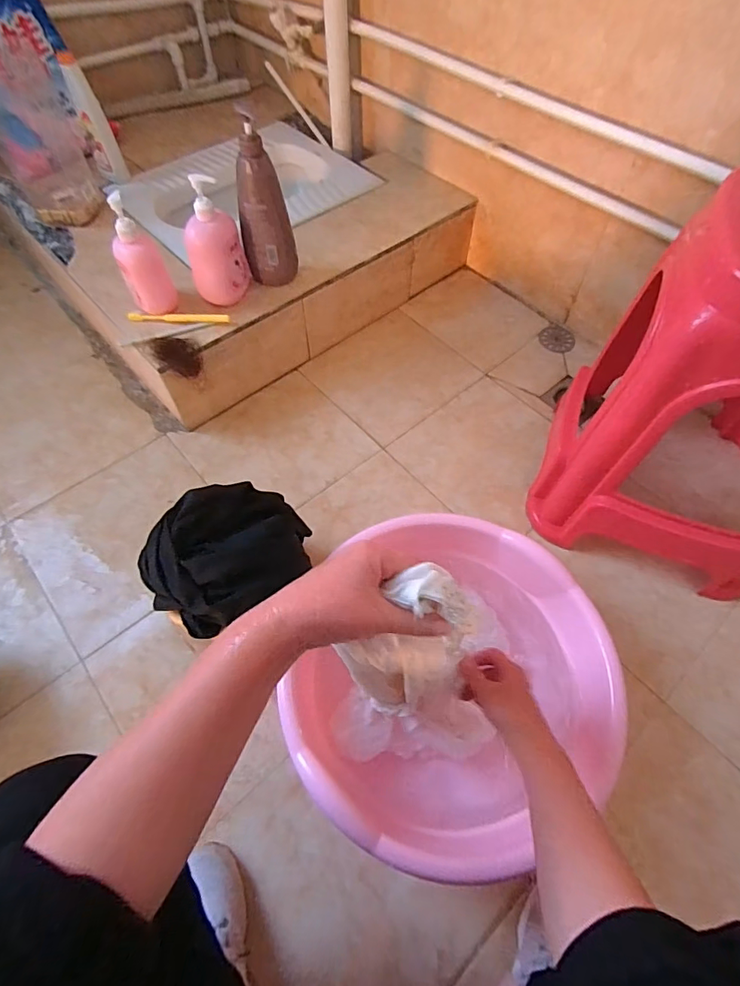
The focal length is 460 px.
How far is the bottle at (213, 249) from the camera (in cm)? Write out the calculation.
Endpoints: (191, 173), (230, 306)
Real span ≈ 22.8 cm
Apparent span = sqrt((230 - 191)^2 + (306 - 173)^2) = 139 px
Distance = focal length * real span / apparent span = 460 * 22.8 / 139 = 75.5 cm
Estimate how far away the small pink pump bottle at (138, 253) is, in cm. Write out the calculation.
Endpoints: (110, 192), (163, 315)
Real span ≈ 21.4 cm
Apparent span = sqrt((163 - 110)^2 + (315 - 192)^2) = 134 px
Distance = focal length * real span / apparent span = 460 * 21.4 / 134 = 73.5 cm
